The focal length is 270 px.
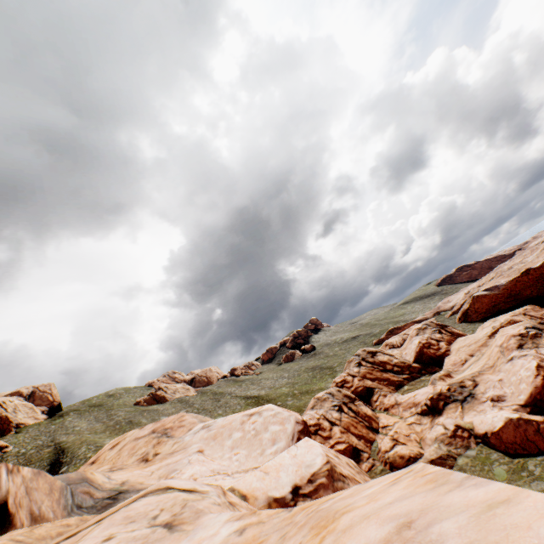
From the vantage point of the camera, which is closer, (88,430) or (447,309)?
(88,430)

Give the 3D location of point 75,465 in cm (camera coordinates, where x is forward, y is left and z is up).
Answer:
(4675, 3382, -3324)

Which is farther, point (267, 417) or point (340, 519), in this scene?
point (267, 417)

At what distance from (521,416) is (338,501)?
3374 centimetres

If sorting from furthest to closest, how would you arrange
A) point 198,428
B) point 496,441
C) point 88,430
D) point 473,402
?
point 88,430 > point 473,402 > point 496,441 > point 198,428

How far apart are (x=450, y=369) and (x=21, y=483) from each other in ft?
173

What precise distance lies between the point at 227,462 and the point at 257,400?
53367 mm

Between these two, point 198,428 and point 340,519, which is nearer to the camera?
point 340,519

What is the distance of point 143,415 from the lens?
72750mm

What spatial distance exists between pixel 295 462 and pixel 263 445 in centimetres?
576

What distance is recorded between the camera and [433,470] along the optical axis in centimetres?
330

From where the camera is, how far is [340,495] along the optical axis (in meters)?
4.23

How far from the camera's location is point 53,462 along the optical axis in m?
52.2

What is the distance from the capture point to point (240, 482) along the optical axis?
10.4 metres

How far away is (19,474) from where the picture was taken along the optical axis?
30.8 ft

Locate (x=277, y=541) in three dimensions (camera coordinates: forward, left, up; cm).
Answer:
(385, -8, -381)

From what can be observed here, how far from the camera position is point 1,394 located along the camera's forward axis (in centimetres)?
7838

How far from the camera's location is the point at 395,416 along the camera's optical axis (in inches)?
1566

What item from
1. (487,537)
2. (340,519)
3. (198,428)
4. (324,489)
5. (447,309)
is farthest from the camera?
(447,309)

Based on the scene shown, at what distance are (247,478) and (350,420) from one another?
104 ft

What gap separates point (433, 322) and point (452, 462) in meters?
38.5

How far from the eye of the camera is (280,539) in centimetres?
385

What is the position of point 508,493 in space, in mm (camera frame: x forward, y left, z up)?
(1866, -1624, -1519)
